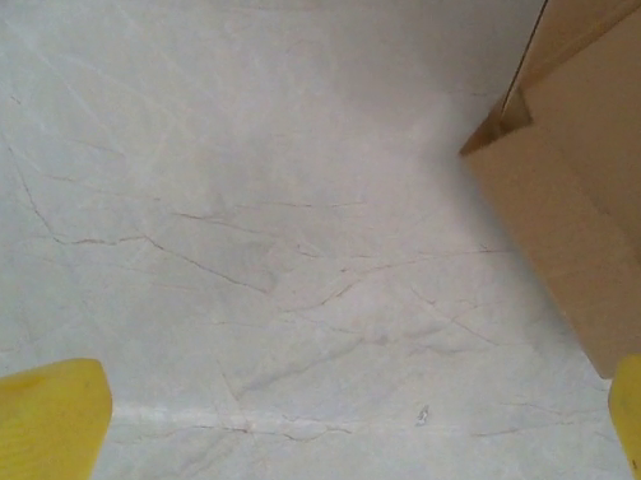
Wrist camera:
**Give the along-axis distance from the fingertip plane to the box located at 621,155.**
roughly 18.7 cm

**Compute the lateral displacement of the box located at 621,155 from the center of the fingertips.**
right: 14.6 cm

